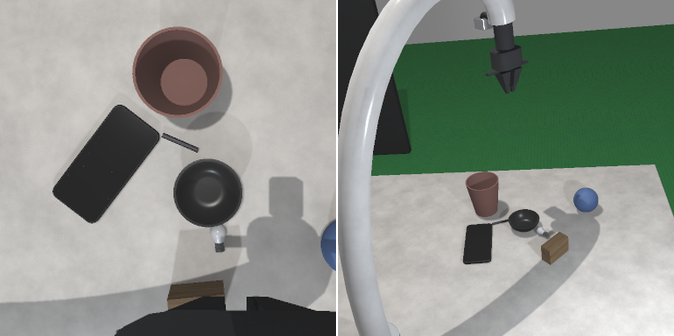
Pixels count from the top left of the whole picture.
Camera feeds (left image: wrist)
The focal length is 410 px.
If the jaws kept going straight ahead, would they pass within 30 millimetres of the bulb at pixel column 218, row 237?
no
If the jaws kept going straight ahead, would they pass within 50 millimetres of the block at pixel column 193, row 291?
no
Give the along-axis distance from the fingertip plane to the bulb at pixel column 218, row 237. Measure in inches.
about 14.1 inches
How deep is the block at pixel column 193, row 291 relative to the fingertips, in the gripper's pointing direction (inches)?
about 13.8 inches
